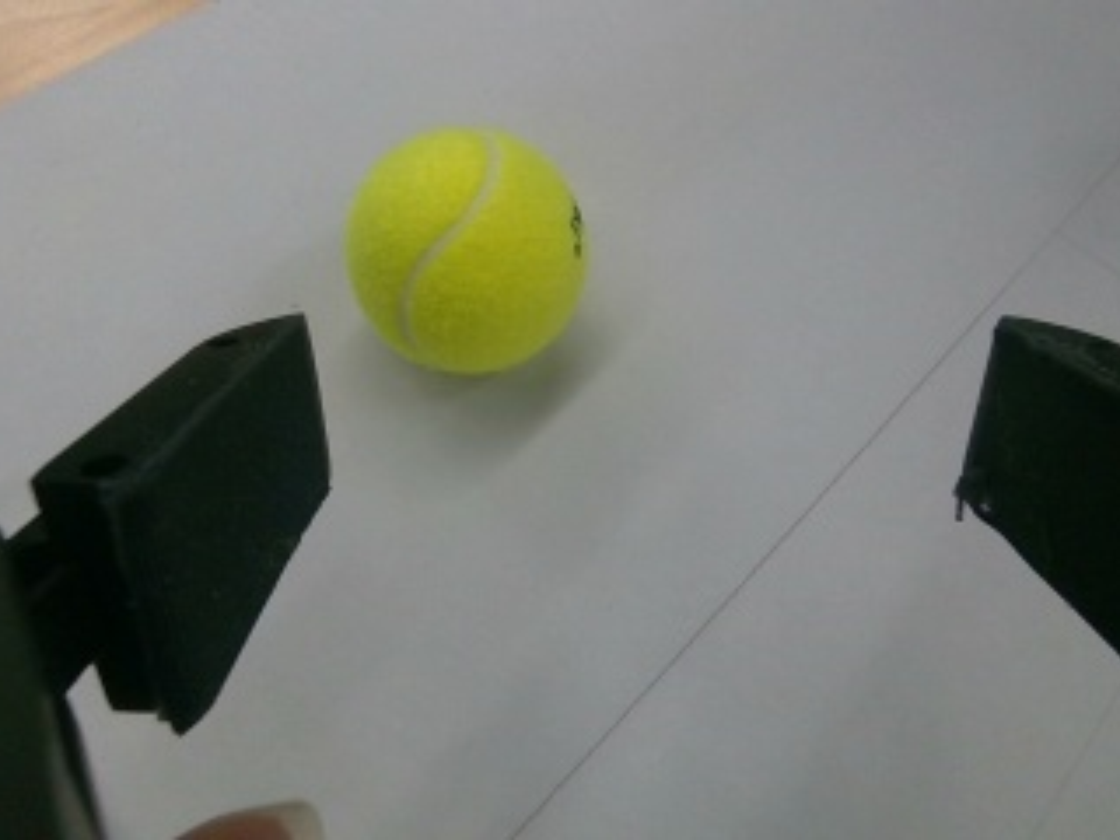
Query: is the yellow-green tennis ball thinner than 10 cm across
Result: yes
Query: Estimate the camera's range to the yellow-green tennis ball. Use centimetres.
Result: 18.1 cm
